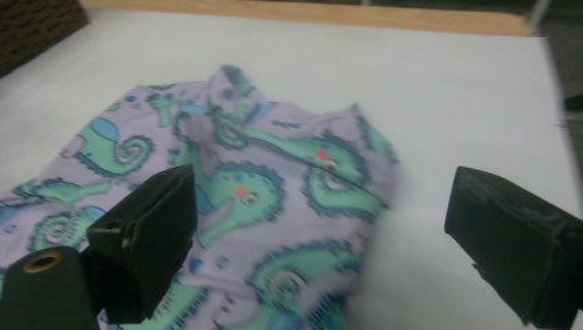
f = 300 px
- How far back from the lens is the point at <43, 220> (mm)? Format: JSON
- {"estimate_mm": 207}
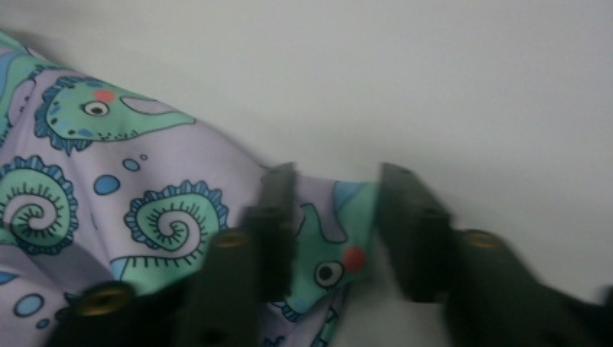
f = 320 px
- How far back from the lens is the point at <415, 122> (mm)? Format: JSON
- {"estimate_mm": 139}
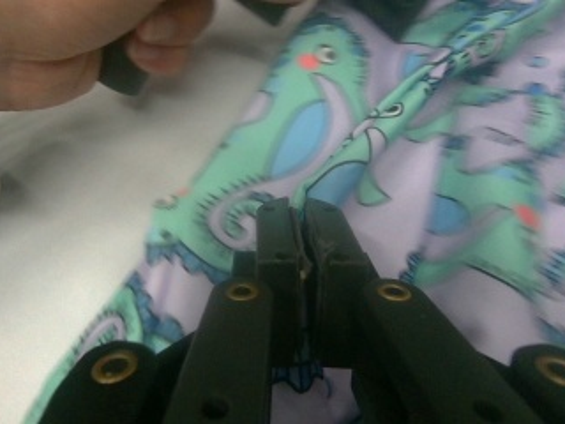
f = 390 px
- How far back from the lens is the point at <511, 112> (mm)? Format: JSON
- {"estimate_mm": 169}
